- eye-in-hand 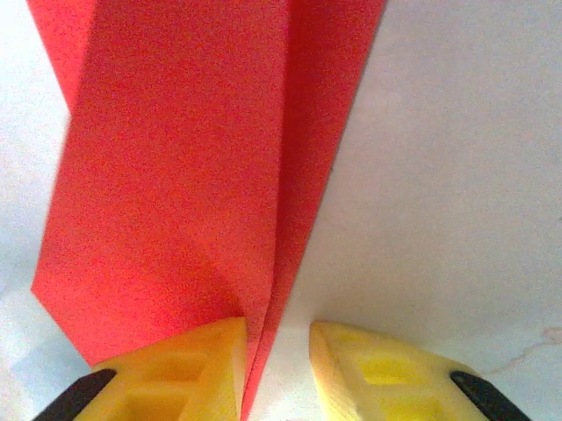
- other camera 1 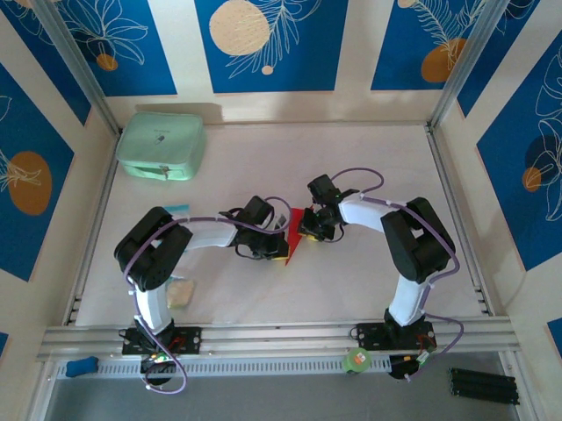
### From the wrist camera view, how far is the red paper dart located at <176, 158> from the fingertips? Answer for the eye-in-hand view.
Roughly 5.4 centimetres.

